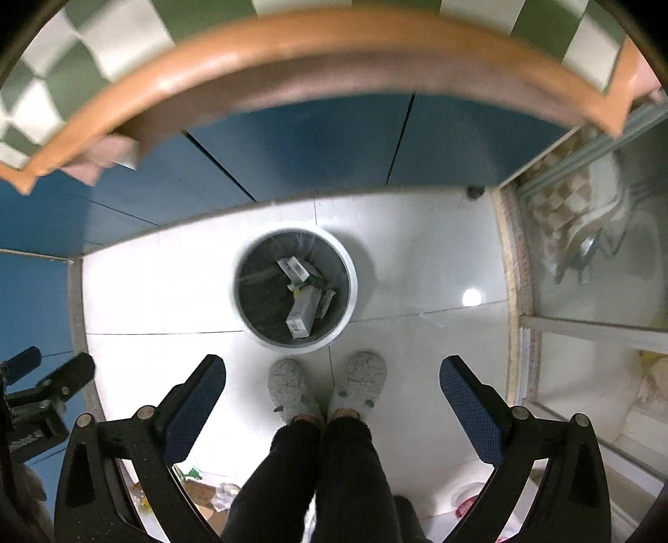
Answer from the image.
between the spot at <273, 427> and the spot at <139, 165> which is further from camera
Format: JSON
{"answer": "spot at <273, 427>"}
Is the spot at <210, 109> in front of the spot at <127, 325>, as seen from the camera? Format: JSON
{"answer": true}
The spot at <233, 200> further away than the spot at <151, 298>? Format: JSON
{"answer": false}
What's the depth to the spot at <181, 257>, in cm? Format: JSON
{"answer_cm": 75}
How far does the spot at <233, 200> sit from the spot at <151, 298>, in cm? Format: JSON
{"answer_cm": 49}
